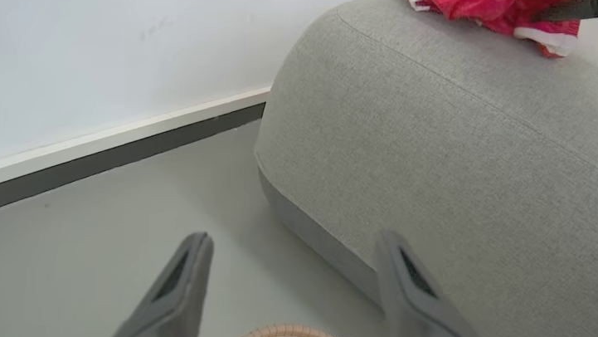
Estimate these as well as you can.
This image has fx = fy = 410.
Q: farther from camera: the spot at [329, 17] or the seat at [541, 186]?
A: the spot at [329, 17]
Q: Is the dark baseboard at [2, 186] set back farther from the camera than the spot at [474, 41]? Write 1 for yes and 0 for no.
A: 1
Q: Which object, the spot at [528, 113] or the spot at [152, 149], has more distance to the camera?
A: the spot at [152, 149]
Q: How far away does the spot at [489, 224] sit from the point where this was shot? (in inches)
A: 15 inches
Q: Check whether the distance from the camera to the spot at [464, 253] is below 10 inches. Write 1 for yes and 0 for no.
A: 0
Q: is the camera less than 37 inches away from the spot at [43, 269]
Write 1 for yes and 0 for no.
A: 1
